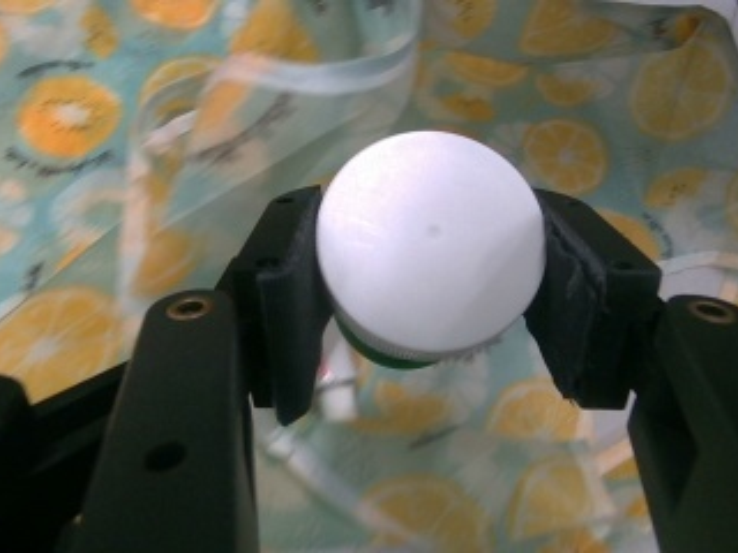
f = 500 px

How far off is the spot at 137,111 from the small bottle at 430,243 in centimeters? 23.3 centimetres
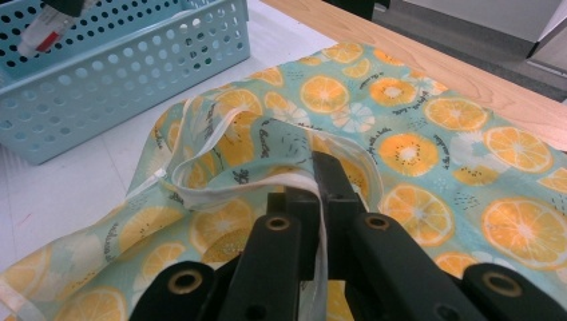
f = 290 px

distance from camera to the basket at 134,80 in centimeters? 29.4 centimetres
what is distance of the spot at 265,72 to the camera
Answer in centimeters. 32.2 centimetres
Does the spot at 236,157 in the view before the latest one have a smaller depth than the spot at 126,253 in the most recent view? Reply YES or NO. YES
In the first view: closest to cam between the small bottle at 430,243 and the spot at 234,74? The small bottle at 430,243
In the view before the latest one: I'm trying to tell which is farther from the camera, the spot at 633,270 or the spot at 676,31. The spot at 676,31
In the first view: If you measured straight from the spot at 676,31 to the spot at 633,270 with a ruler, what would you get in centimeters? 22.6 centimetres
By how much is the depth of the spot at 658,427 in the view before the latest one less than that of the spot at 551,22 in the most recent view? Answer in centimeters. 113.0 centimetres
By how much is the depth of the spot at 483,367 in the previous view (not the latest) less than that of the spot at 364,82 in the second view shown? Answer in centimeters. 8.6 centimetres
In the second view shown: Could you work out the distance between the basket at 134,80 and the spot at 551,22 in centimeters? 162.5 centimetres
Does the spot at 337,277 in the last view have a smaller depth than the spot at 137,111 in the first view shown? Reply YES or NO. YES
